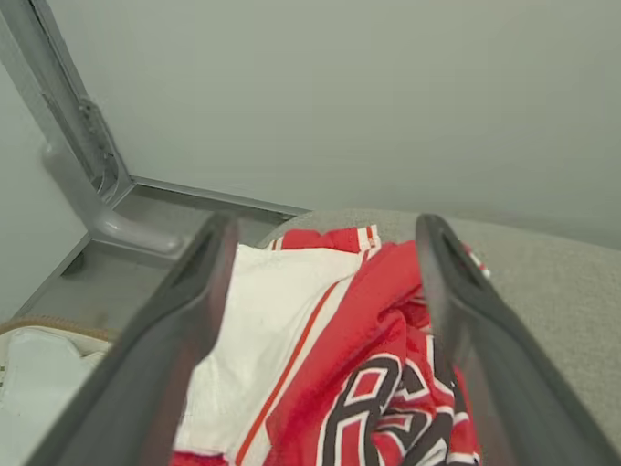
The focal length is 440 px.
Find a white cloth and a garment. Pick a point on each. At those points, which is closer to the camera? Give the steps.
White cloth: at (281, 279), depth: about 25.2 cm
Garment: at (338, 459), depth: about 15.4 cm
Compare the depths: 15.4 < 25.2
Closer: garment
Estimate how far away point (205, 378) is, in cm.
24.0
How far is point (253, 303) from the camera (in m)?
0.247
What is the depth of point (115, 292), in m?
0.712
